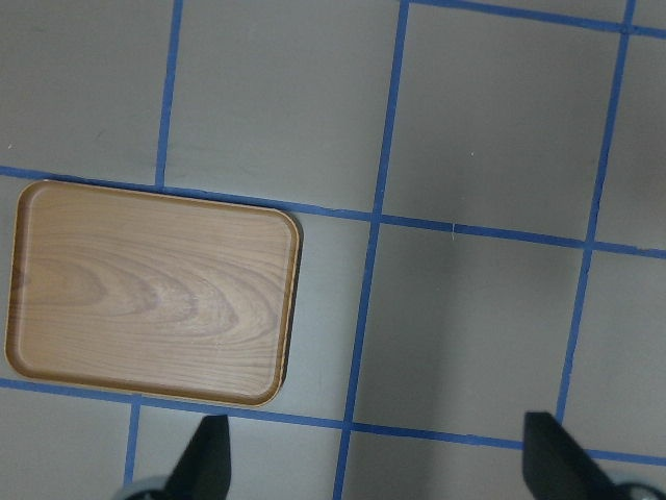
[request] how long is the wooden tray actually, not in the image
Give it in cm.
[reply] Physically, the wooden tray is about 31 centimeters in length.
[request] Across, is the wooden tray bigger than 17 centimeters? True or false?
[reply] True.
